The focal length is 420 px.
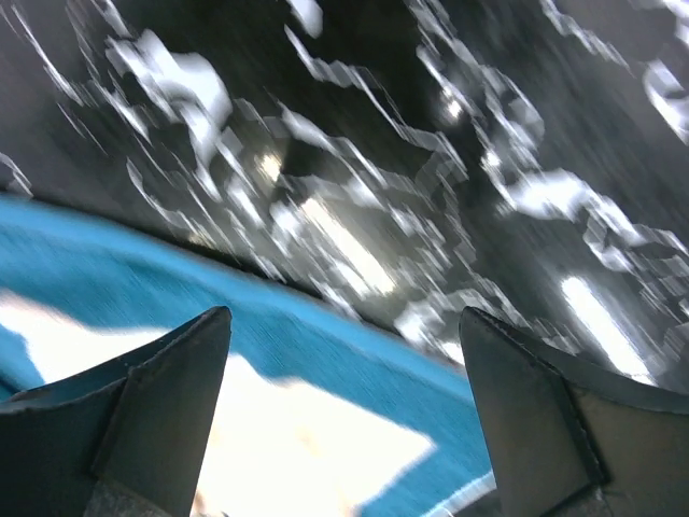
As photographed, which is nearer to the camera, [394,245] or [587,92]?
[587,92]

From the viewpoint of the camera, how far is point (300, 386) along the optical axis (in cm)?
23.1

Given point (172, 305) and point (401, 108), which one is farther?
point (172, 305)

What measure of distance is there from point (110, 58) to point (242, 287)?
0.10 metres

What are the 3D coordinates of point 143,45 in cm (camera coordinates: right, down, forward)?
(-7.0, -7.4, 14.2)

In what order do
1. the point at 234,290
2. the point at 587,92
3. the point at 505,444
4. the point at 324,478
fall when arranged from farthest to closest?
the point at 324,478 > the point at 234,290 > the point at 587,92 > the point at 505,444

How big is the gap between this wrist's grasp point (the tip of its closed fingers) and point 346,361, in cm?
7.5

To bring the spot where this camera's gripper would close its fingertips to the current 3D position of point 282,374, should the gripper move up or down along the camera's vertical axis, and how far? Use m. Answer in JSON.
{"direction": "down", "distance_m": 0.040}

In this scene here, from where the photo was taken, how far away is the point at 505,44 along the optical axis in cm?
13.2

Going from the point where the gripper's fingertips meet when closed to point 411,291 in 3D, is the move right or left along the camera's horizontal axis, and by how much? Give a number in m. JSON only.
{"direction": "right", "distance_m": 0.030}

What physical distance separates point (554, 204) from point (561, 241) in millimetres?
18

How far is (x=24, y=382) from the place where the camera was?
0.826 feet

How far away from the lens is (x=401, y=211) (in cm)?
16.8

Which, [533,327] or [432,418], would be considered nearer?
[533,327]

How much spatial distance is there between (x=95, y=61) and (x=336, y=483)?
0.27m

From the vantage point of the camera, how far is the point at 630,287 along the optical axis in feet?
0.58

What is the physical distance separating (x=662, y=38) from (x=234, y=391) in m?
0.24

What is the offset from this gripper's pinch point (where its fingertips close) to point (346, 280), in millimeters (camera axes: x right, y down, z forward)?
(1, -12, 40)

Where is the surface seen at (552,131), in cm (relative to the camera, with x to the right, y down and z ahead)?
(7.1, -4.6, 14.6)

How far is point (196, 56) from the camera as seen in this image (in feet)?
0.47

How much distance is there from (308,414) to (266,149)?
6.16 inches

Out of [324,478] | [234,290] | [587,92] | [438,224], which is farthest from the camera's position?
[324,478]

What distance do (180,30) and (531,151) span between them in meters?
0.13

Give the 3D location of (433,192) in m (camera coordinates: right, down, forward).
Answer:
(0.033, -0.027, 0.162)

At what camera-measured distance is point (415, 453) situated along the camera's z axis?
0.26m

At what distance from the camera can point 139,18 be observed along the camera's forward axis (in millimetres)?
137

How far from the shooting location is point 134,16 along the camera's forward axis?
137mm
